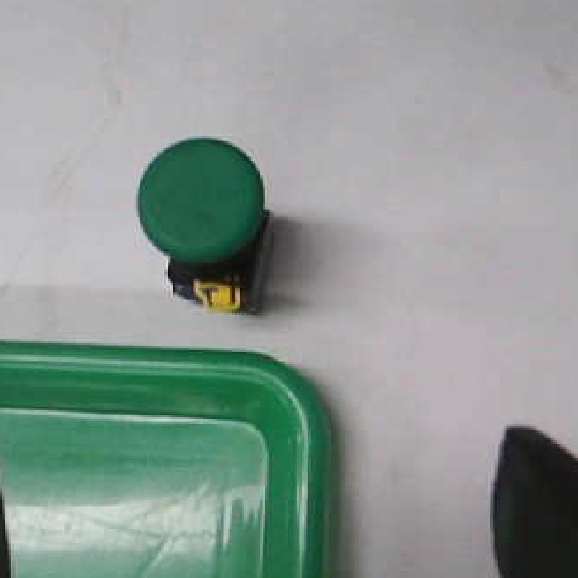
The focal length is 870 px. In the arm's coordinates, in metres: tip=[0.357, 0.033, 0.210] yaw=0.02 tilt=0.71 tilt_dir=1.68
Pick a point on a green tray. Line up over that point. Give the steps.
Green tray: pixel (165, 472)
Where the gripper would land: (305, 551)
Error right in the picture ≈ -0.049 m
Error up in the picture ≈ 0.029 m
Picture right, in the arm's axes = (cos(yaw), sin(yaw)) = (cos(0.02), sin(0.02)) = (1.000, 0.020)
Picture up, in the arm's axes = (-sin(yaw), cos(yaw)) = (-0.020, 1.000)
Move = error right * picture right + error up * picture up = -0.049 * (1.000, 0.020) + 0.029 * (-0.020, 1.000) = (-0.050, 0.028) m
Goal = tip + move = (0.357, 0.033) + (-0.050, 0.028) = (0.307, 0.061) m
Distance to move = sqrt((-0.050)^2 + 0.028^2) = 0.057 m
Lined up before moving (within 0.02 m)? 0.057 >= 0.02, so no
